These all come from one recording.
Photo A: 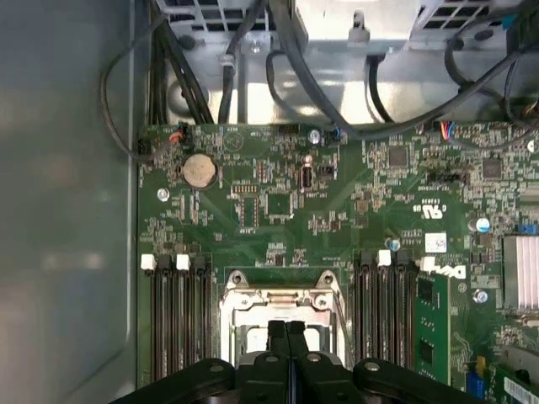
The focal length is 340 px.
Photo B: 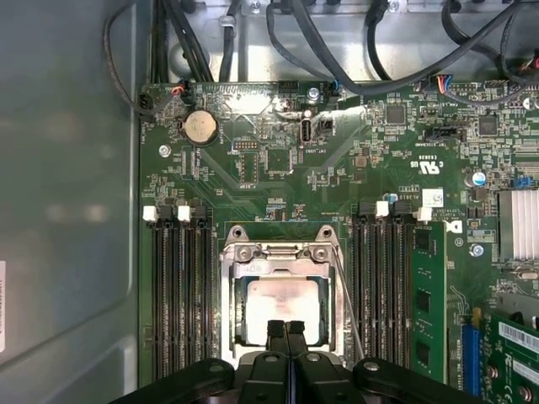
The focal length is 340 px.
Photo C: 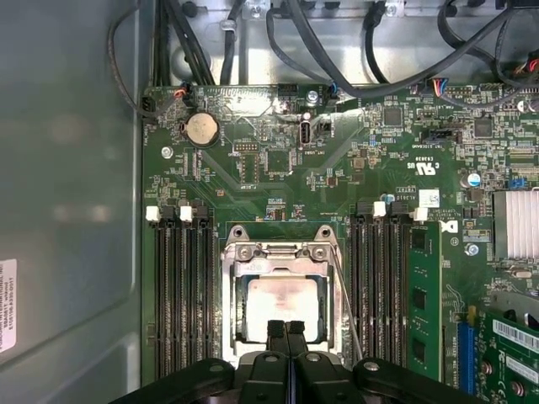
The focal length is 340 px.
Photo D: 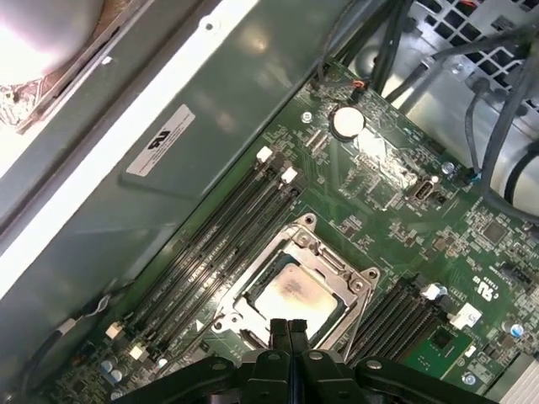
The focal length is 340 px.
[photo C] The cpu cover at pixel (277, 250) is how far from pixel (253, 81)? 0.118 meters
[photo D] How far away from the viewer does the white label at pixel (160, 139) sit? 0.115 meters
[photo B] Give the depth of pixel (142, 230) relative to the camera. 0.209 meters
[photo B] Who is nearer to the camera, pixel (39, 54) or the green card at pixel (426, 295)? Pixel (39, 54)
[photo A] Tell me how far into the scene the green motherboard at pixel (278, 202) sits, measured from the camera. 0.207 meters
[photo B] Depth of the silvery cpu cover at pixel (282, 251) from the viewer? 0.203 meters
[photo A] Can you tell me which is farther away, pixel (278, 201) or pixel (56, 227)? Pixel (278, 201)
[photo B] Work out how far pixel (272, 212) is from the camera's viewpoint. 0.209 meters
